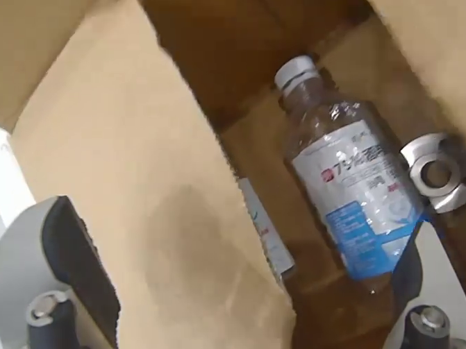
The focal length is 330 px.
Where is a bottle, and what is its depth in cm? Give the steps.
Location: (355, 178)
Endpoints: (306, 191), (390, 145)
Apparent size = √((390 - 306)² + (191 - 145)²) = 96 px
Physical size ≈ 6.0 cm
Depth = focal length × physical size / apparent size = 330 × 6.0 / 96 = 20.6 cm
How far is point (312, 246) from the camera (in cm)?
27.1
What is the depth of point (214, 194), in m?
0.125
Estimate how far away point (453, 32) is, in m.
0.118
